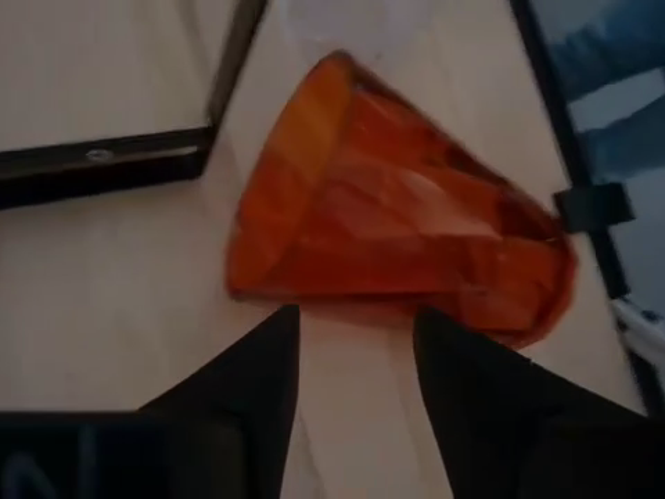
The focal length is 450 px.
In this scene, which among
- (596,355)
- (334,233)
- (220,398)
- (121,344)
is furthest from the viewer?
(596,355)

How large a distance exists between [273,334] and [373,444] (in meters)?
0.134

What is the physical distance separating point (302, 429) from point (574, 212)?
0.197 metres

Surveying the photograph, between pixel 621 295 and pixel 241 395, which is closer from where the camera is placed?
pixel 241 395

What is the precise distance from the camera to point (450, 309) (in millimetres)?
151

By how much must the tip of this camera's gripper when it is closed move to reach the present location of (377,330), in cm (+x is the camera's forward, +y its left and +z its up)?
(9.8, -1.3, -1.7)

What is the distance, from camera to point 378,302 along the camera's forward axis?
141 mm

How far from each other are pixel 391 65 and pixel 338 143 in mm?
133

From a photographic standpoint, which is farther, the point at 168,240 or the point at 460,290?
the point at 168,240

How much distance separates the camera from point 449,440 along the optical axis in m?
0.085

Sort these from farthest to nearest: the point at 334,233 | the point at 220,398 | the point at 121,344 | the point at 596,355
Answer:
the point at 596,355 → the point at 121,344 → the point at 334,233 → the point at 220,398

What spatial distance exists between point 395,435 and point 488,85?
202mm

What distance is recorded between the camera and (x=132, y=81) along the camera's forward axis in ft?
0.608

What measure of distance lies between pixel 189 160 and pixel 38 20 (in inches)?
3.26

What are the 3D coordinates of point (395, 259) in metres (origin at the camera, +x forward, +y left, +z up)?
(0.137, -0.019, -0.003)

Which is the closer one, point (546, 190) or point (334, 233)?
point (334, 233)

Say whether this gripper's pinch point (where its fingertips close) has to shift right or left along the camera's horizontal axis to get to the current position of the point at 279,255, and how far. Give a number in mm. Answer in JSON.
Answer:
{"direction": "left", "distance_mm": 23}

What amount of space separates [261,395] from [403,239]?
0.269 feet

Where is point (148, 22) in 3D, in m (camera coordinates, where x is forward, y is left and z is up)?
(0.192, 0.080, 0.098)

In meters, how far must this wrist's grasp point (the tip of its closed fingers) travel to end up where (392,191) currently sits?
0.046

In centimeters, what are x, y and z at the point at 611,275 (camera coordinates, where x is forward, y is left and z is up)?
(27.2, -16.8, -1.6)

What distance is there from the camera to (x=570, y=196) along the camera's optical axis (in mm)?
266

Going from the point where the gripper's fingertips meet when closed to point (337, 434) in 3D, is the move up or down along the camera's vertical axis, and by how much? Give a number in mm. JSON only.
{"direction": "down", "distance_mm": 59}

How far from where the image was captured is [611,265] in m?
0.273

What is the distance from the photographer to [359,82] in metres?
0.137

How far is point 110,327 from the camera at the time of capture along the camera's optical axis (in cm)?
16.6

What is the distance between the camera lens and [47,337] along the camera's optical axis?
157mm
